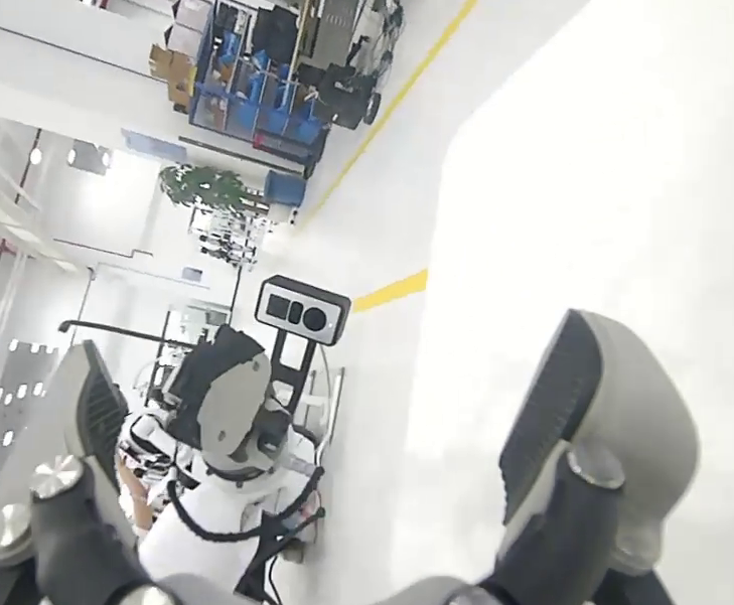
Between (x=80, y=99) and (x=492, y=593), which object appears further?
(x=80, y=99)

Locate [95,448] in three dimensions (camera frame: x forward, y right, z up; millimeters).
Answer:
(87, -57, -31)

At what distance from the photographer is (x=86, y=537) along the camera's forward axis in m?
0.067

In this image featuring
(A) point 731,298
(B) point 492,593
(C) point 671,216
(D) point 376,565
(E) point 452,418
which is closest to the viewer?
(B) point 492,593

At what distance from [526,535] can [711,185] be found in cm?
30.4

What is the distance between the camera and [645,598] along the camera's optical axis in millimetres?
75

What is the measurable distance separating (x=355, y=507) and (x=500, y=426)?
2.164 m

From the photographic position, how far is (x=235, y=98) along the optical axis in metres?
4.872

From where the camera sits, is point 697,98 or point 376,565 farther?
point 376,565

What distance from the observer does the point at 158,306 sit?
685.6cm

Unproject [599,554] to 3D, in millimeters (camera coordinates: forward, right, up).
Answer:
(66, 32, -35)

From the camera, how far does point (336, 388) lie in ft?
9.929

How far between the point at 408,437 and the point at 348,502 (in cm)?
207.8

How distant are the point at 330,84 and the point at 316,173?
1.621m

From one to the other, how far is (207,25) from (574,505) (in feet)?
18.753

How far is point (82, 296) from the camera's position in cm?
659.7

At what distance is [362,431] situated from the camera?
246.2cm

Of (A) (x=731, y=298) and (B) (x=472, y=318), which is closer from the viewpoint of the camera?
(A) (x=731, y=298)

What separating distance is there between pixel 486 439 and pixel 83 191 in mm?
7630

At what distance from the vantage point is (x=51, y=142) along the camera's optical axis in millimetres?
6231

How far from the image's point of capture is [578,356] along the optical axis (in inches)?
3.41

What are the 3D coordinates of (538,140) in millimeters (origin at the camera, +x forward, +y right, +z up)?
(465, 165, 159)

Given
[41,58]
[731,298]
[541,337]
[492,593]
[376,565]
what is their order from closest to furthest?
1. [492,593]
2. [731,298]
3. [541,337]
4. [376,565]
5. [41,58]
